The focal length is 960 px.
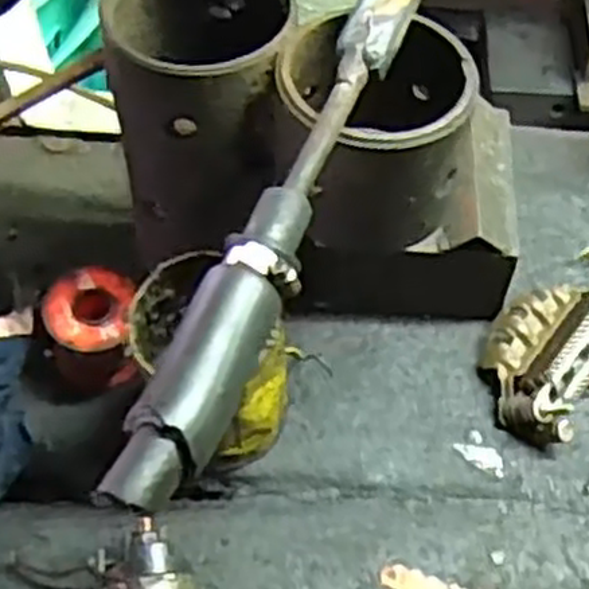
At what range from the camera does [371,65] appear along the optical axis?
1.311 feet

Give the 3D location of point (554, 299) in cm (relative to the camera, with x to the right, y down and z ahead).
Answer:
(16.3, 0.3, 59.5)

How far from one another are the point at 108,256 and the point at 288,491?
0.658 feet

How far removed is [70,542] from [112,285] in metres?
0.141

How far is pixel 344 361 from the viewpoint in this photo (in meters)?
0.593

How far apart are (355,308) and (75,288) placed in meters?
0.169

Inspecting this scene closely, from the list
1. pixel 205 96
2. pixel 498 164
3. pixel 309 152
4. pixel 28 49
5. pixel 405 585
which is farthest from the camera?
pixel 28 49

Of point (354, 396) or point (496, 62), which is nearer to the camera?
point (354, 396)

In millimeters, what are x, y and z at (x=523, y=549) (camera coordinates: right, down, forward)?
(126, 140, 534)

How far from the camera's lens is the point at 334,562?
53.6 centimetres

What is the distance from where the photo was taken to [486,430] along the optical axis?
568 millimetres

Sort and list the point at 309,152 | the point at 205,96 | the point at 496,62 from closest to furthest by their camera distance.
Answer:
the point at 309,152, the point at 205,96, the point at 496,62

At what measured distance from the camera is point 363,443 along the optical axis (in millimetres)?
567

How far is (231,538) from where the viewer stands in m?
0.546

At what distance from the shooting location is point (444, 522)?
1.784 feet

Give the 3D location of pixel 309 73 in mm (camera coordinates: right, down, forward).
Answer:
(7, -104, 446)

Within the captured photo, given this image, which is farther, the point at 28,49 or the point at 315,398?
the point at 28,49

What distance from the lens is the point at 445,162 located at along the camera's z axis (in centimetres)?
42.1

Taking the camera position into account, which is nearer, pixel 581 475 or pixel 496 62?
pixel 581 475

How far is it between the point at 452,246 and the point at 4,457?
28.0 cm

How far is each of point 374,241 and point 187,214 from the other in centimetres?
11.8

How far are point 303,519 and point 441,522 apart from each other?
0.253 ft

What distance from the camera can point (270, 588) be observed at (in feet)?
1.736
